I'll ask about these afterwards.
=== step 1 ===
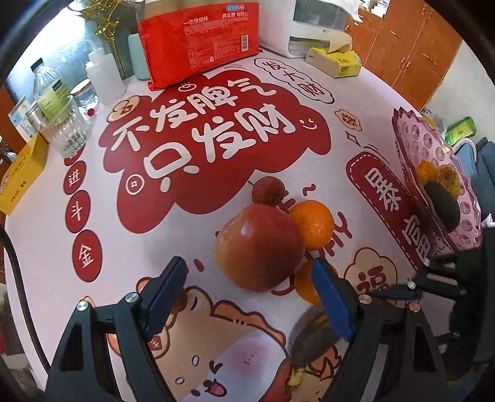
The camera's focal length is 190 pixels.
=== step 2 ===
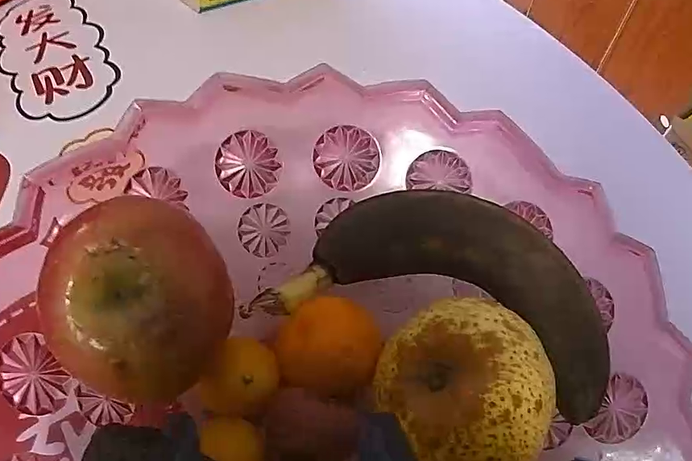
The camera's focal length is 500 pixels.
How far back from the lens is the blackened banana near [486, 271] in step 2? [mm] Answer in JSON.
{"answer_mm": 175}
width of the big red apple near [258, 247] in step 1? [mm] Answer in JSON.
{"answer_mm": 63}
